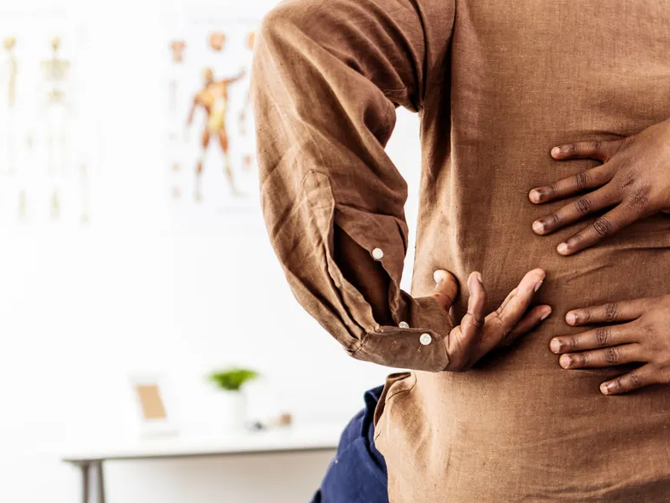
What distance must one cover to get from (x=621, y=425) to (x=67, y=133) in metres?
2.66

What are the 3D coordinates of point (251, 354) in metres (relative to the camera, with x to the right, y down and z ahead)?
(-0.30, 0.37, 3.14)

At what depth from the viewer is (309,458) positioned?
3115 mm

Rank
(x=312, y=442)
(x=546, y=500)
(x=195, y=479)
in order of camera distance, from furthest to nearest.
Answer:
1. (x=195, y=479)
2. (x=312, y=442)
3. (x=546, y=500)

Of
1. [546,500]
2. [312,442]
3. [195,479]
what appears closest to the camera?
[546,500]

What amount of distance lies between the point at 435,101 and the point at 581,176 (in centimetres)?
18

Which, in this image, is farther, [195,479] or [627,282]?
[195,479]

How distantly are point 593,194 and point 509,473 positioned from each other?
31 cm

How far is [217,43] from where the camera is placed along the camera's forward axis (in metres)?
3.20

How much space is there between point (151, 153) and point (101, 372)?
802 mm

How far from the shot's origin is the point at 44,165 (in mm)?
3164

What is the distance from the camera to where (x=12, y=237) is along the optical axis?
3.14m

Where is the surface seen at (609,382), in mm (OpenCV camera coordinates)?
(291, 138, 901)

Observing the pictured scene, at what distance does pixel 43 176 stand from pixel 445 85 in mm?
2475

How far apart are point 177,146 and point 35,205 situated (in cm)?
54

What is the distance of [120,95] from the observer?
3.18 m

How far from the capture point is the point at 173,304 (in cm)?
314

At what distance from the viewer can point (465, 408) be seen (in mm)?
935

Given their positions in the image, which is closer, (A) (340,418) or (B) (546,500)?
(B) (546,500)

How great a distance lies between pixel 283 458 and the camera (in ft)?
10.2

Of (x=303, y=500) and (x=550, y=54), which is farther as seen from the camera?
(x=303, y=500)

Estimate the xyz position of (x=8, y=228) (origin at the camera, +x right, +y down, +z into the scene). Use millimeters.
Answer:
(-1148, -79, 3139)

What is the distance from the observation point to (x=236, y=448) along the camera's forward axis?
260 cm
